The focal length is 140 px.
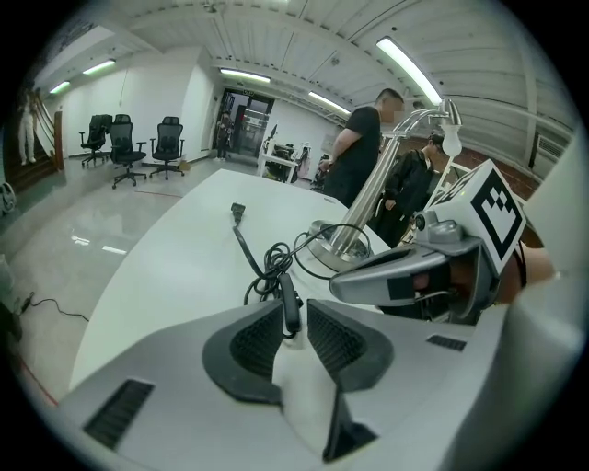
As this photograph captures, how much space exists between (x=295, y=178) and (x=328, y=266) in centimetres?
259.2

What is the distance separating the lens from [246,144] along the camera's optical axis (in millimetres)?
4178

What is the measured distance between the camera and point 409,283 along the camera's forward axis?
0.085m

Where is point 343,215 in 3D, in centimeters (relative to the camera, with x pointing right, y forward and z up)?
(18.9, 52.3, 7.1)

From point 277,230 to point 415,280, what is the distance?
0.236m

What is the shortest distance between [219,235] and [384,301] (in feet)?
0.761

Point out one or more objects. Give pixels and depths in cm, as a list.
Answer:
- white table [185, 248]: 16.2 cm

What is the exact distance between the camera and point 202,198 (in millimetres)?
286

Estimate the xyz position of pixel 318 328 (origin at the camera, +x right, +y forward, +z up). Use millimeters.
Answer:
(18, 95, -74)

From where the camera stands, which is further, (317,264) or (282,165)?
(282,165)

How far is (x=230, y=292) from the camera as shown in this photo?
0.141m

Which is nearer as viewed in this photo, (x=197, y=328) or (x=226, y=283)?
(x=197, y=328)

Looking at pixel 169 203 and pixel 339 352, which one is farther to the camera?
pixel 169 203

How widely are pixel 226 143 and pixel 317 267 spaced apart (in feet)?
17.773

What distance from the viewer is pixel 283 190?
0.528m

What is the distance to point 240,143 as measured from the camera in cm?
413.7

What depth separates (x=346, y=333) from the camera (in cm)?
6.3

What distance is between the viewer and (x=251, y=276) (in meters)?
0.169
